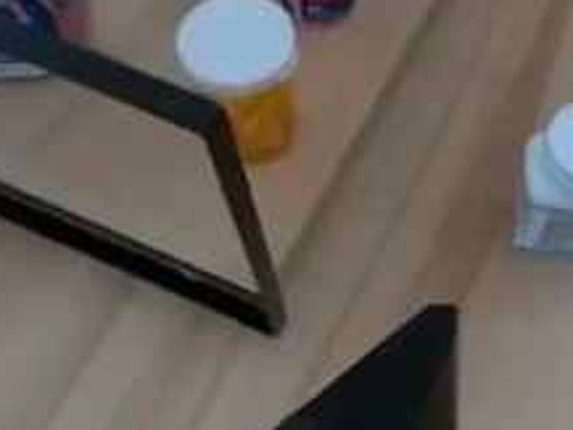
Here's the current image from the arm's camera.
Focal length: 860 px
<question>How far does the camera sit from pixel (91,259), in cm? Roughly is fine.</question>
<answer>Roughly 43cm.</answer>
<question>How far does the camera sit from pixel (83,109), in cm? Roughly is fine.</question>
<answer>Roughly 41cm.</answer>
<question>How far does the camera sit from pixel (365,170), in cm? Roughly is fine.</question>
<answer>Roughly 44cm.</answer>
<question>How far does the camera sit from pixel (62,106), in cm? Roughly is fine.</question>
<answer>Roughly 42cm.</answer>
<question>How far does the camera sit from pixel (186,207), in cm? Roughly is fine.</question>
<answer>Roughly 39cm.</answer>
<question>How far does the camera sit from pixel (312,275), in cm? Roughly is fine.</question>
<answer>Roughly 42cm.</answer>
